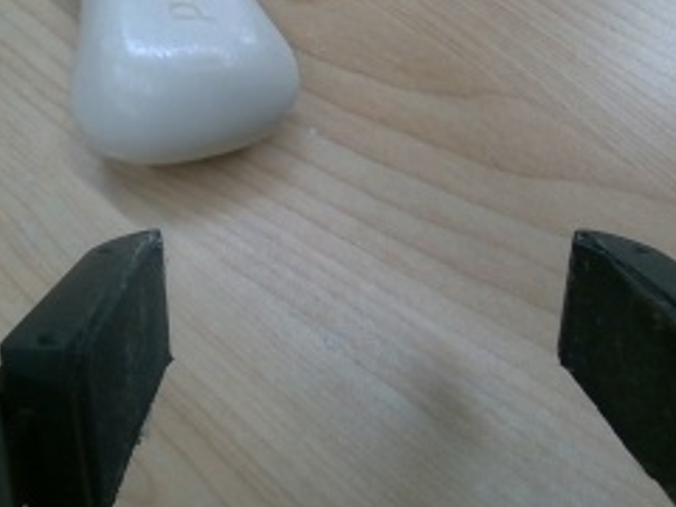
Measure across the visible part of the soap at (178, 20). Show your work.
Actual size ≈ 3.9 cm
Edges: (81, 37), (259, 7)
Apparent size = √((259 - 81)² + (37 - 7)²) = 181 px
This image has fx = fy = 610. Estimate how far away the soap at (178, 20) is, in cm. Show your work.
Depth = focal length × actual size / apparent size = 610 × 3.9 / 181 = 13.1 cm
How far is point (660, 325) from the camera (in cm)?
7.7
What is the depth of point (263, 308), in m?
0.138
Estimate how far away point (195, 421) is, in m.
0.128
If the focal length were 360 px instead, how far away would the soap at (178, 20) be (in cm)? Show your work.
Depth = focal length × actual size / apparent size = 360 × 3.9 / 181 = 7.8 cm
